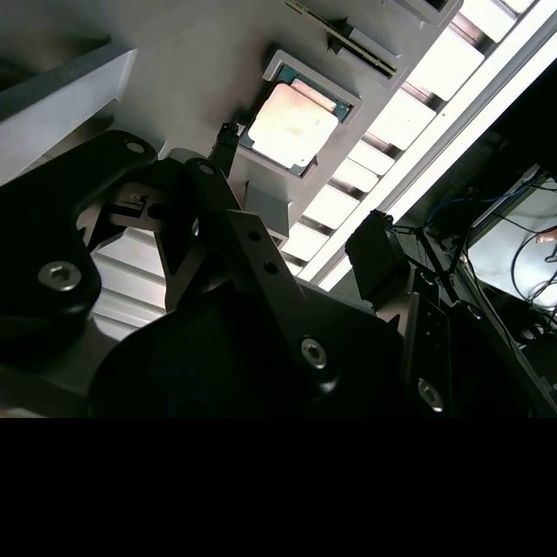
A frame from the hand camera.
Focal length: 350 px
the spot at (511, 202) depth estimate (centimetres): 111.9
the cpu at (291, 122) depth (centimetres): 20.1
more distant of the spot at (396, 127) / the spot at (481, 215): spot at (481, 215)
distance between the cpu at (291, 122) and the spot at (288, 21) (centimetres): 5.3
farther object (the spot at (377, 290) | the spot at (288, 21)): spot at (288, 21)
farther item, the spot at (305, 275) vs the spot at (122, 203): spot at (305, 275)
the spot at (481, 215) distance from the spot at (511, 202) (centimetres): 18.8
